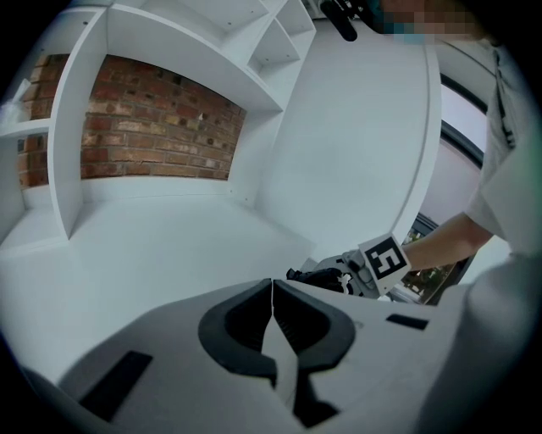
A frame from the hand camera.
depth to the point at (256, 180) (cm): 64
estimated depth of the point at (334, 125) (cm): 53
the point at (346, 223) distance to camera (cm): 58
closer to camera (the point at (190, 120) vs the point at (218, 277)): point at (218, 277)
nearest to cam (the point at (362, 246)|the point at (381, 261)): point at (381, 261)
